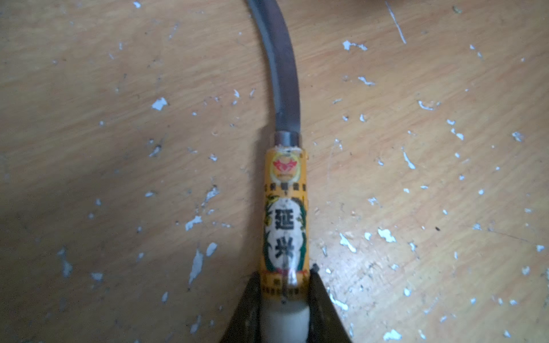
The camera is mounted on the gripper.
Question: quick q: point x=250, y=183 under 7 cm from the cam?
Answer: no

Question: hey which is further back, point x=274, y=298 or point x=478, y=38
Answer: point x=478, y=38

Question: Say the depth of point x=108, y=266. Report lengths in centimeters.
Answer: 9.0 cm

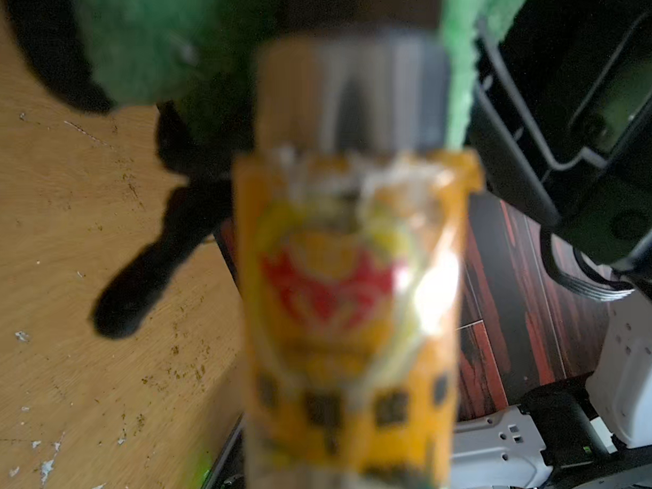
Question: quick q: point x=463, y=365 under 130 cm from the cam?
Answer: yes

Question: hey which is further back, point x=100, y=482 or point x=6, y=481
Answer: point x=100, y=482

Question: Say the depth of point x=185, y=312. Report lengths in centimeters.
Answer: 44.8 cm

